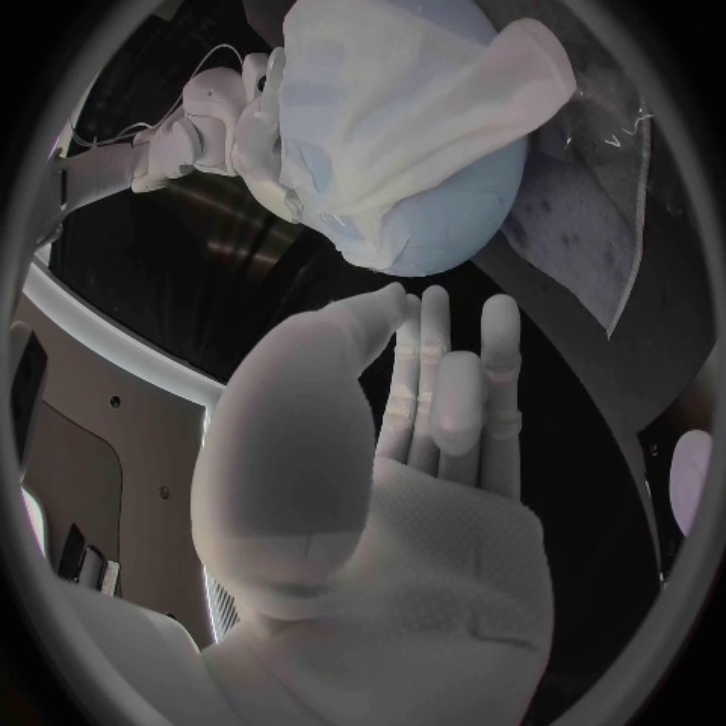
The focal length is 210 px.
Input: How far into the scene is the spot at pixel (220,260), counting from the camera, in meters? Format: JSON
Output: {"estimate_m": 0.977}
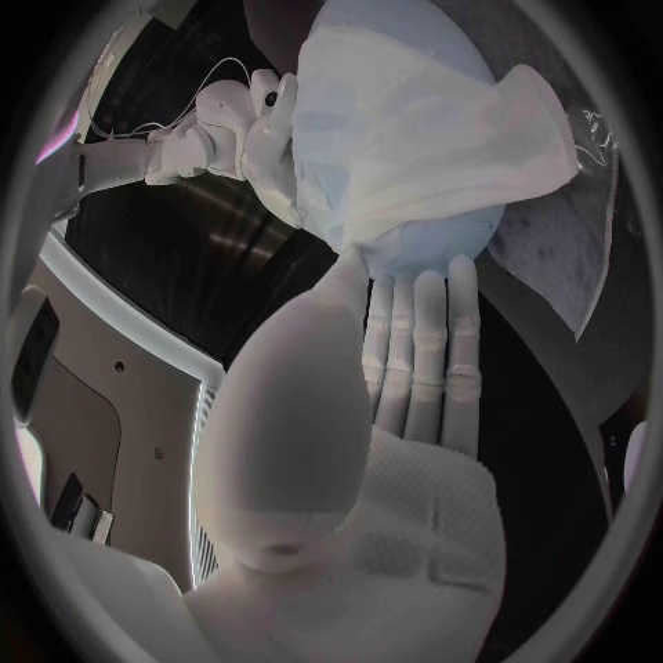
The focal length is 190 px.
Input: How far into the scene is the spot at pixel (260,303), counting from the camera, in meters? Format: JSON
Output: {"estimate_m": 1.345}
